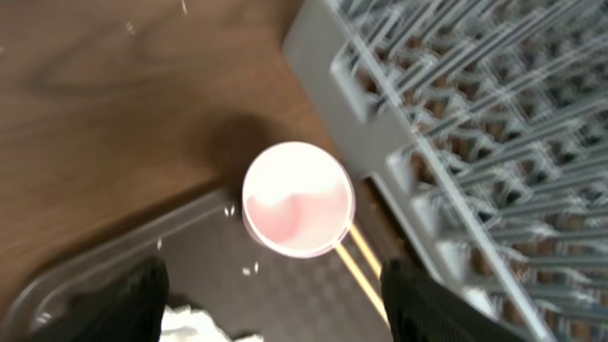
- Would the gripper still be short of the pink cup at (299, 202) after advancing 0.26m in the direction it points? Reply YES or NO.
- NO.
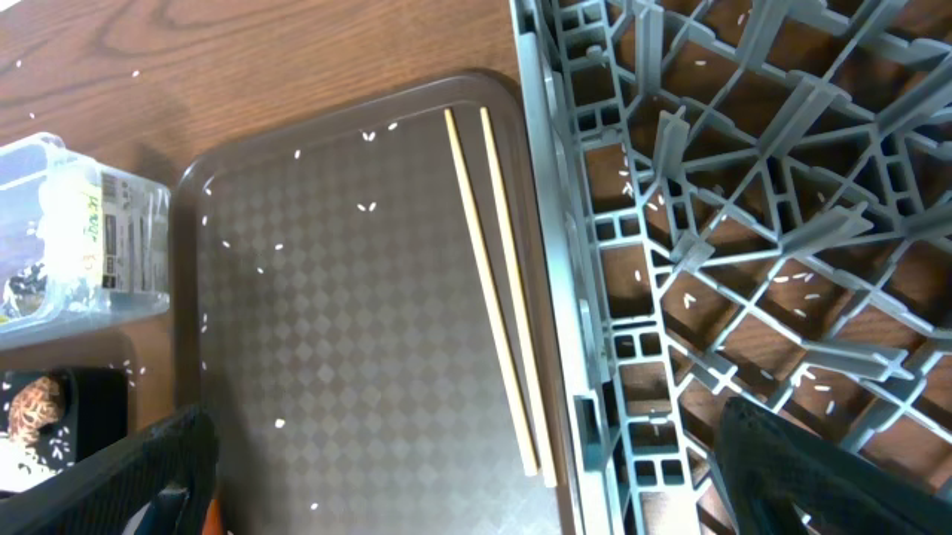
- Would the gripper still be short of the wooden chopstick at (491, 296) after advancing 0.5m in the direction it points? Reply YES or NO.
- NO.
